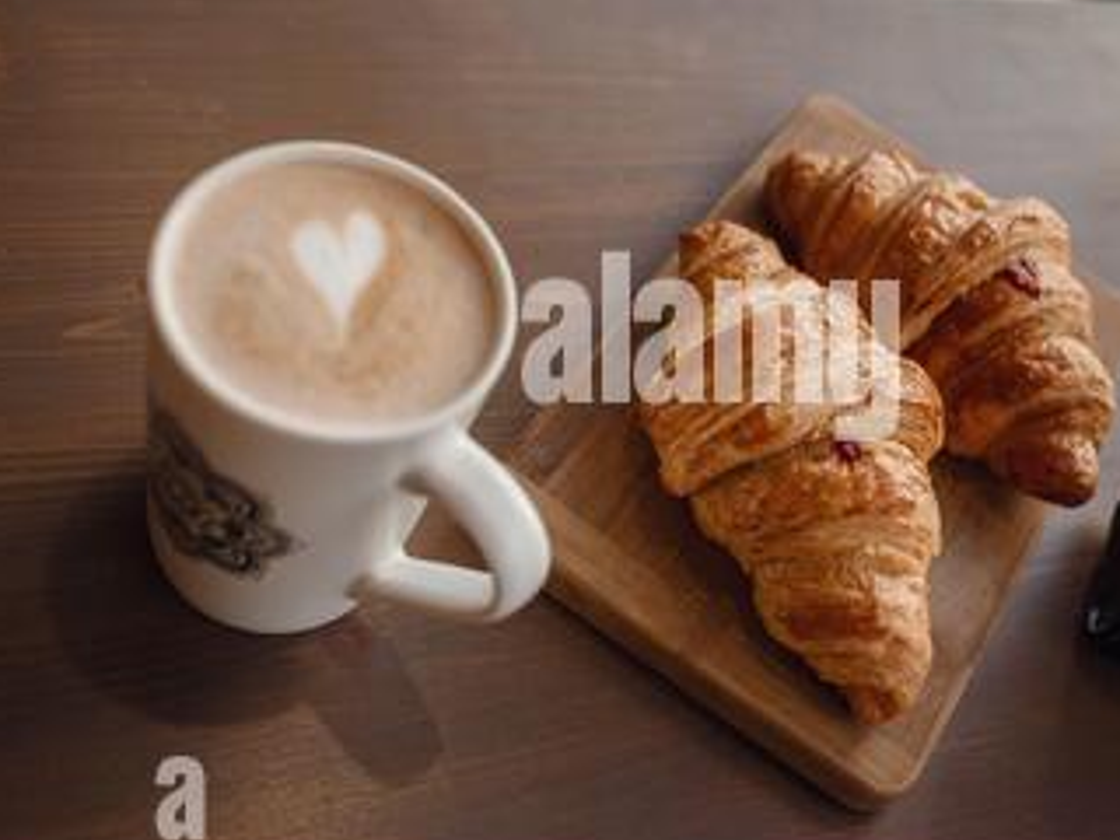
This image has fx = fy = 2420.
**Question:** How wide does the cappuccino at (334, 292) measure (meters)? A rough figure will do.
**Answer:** 0.07

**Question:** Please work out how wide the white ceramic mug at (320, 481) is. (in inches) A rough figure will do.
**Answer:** 4

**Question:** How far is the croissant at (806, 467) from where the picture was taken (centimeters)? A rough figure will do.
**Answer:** 64

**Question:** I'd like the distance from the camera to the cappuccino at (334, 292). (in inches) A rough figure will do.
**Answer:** 22

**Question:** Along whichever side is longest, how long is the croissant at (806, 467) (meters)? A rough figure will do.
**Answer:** 0.14

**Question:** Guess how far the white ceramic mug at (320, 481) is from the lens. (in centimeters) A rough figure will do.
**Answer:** 54

